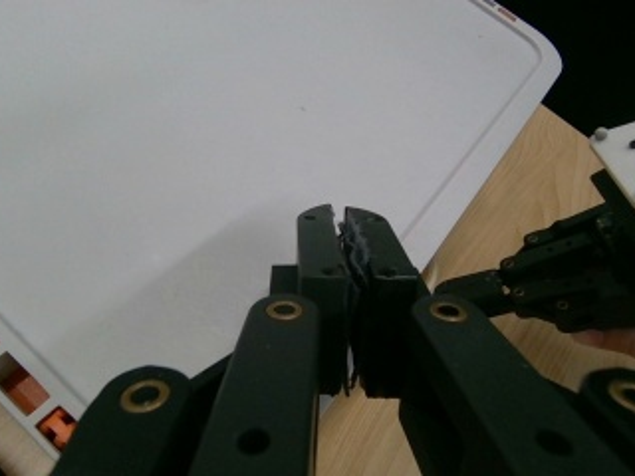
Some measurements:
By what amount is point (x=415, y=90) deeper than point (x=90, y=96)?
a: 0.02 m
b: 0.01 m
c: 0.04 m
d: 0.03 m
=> c
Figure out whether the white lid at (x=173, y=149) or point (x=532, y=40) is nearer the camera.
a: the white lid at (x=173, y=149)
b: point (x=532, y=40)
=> a
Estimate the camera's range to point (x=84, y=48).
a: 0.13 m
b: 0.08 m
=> a
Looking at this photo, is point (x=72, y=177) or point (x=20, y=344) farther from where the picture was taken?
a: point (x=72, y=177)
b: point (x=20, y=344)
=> a
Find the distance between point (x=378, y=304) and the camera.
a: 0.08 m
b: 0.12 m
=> a
